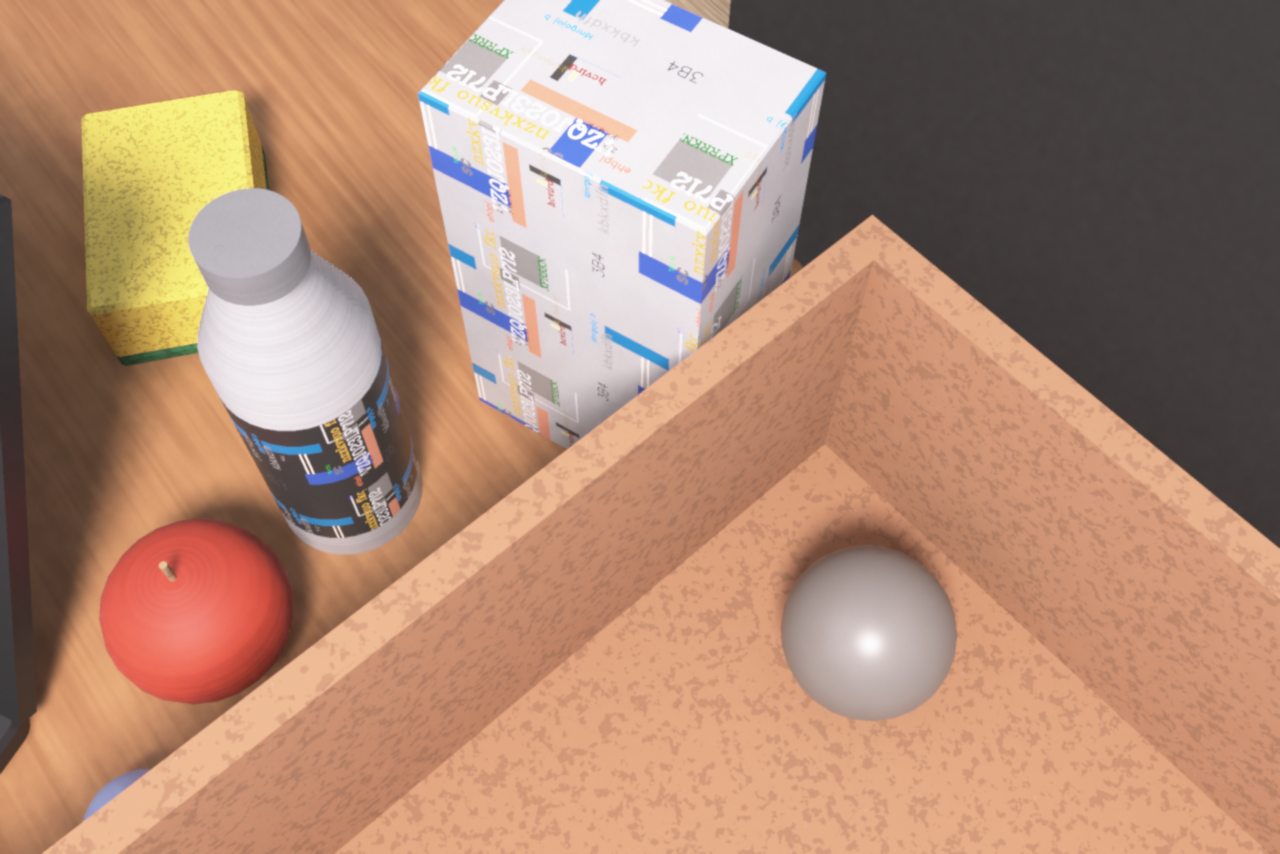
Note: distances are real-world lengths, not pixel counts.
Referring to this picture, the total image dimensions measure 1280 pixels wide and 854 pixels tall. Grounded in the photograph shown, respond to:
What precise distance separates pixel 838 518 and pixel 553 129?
196 millimetres

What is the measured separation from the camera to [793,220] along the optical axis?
0.419 meters

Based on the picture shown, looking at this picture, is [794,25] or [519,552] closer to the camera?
[519,552]

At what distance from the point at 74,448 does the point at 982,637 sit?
341 mm

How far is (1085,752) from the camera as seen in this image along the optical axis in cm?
44.5

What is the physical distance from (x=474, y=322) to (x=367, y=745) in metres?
0.151

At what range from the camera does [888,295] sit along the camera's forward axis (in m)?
0.404

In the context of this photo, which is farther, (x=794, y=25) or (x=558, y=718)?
(x=794, y=25)

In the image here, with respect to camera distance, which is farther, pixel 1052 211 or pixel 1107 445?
pixel 1052 211

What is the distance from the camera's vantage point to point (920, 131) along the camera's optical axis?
918 millimetres

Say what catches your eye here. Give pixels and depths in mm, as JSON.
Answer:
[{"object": "ball", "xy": [868, 633], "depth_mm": 408}, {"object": "bottle", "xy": [303, 375], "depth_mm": 382}]

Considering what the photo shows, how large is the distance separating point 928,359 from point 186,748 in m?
0.238

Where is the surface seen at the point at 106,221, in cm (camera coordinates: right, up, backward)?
(-20.3, 7.8, -50.5)

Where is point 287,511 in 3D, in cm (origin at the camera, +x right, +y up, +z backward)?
(-12.2, -2.9, -46.1)

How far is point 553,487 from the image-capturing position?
0.361m

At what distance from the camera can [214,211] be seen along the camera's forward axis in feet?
1.181

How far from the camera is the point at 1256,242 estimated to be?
0.727 metres

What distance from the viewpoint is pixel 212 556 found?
1.386 ft
